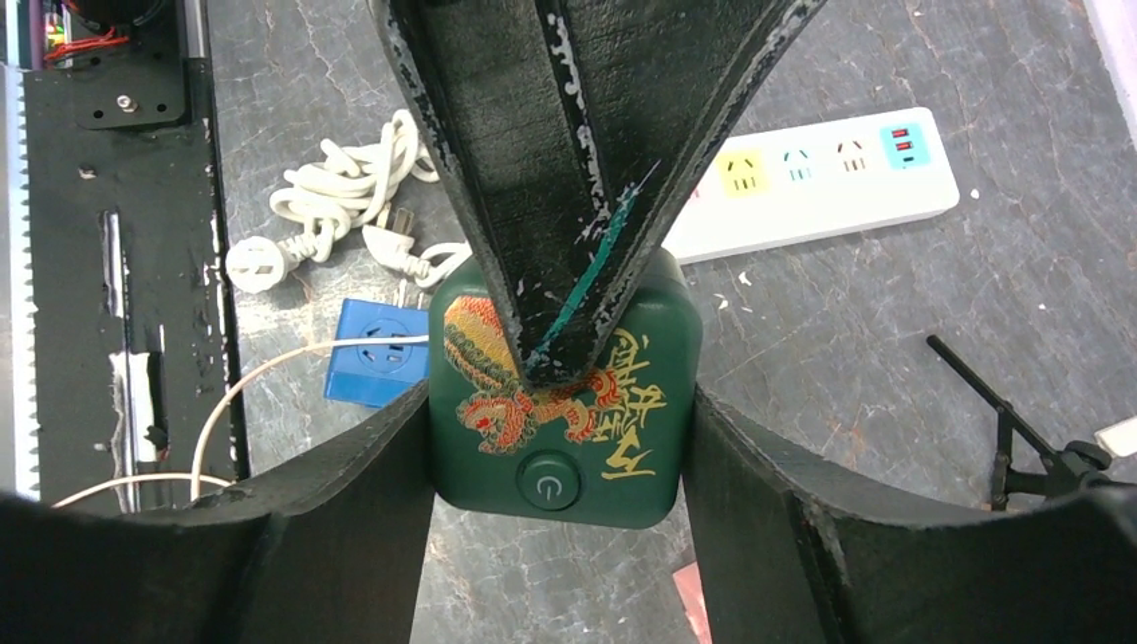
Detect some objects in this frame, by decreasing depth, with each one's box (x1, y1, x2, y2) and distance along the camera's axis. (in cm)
- blue power socket: [881, 123, 931, 169]; 41.3 cm
- white power strip: [662, 107, 960, 263]; 40.0 cm
- white coiled cable: [227, 110, 438, 292]; 37.0 cm
- black tripod: [926, 335, 1129, 511]; 34.4 cm
- blue power socket: [324, 299, 429, 408]; 32.6 cm

